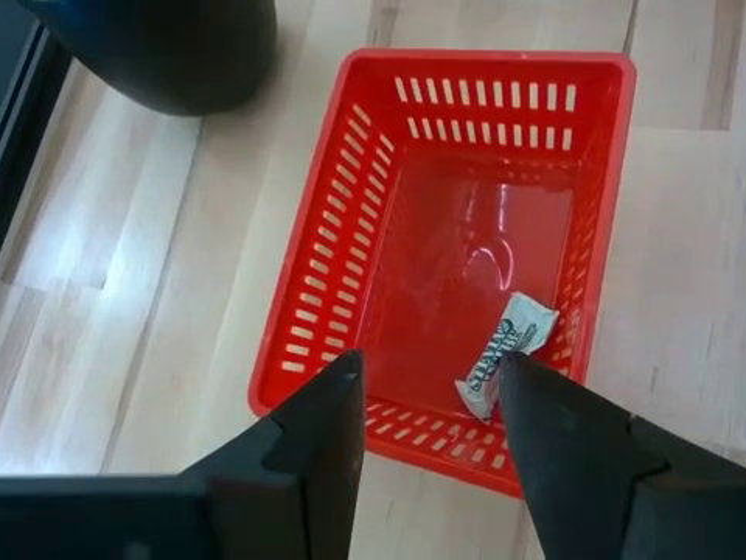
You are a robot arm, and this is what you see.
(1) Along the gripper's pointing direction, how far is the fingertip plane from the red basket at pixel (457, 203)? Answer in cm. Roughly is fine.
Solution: Around 14 cm
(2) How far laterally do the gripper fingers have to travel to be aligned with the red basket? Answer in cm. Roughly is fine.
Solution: Right 2 cm
